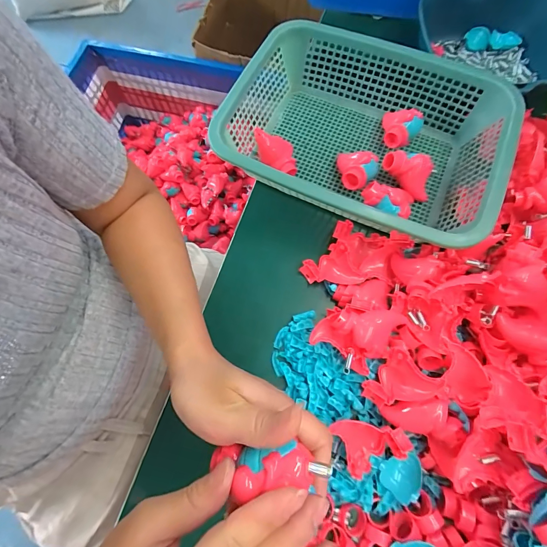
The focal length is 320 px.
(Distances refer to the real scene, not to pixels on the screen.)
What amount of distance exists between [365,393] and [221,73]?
948mm

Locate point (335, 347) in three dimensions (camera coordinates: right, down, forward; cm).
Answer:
(7.2, 8.5, 38.9)

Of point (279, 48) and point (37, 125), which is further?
point (279, 48)

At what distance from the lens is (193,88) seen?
0.985m

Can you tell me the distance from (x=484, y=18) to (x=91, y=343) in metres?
0.747

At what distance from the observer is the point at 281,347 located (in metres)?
0.404

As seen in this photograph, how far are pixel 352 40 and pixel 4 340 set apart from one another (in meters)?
0.528

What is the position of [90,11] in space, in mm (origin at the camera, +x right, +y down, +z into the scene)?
(-887, -1273, 1461)

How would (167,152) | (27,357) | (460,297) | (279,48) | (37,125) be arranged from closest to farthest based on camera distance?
(37,125)
(27,357)
(460,297)
(279,48)
(167,152)

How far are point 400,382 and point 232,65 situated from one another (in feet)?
3.063

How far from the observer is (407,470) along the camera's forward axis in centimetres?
35.8

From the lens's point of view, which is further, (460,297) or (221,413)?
(460,297)

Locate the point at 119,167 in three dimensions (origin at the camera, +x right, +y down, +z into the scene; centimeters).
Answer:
(-13.9, -9.6, 28.1)

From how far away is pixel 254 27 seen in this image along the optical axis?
1.076m

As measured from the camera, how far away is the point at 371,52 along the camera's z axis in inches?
17.25

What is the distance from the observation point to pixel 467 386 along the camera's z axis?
355 mm

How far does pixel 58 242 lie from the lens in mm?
244

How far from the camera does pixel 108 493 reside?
41.0cm

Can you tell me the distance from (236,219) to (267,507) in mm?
802

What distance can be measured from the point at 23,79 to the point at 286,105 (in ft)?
1.310

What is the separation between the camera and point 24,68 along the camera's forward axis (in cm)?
18.2

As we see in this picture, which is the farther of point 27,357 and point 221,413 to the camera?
point 27,357

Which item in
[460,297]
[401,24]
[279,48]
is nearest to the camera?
[460,297]
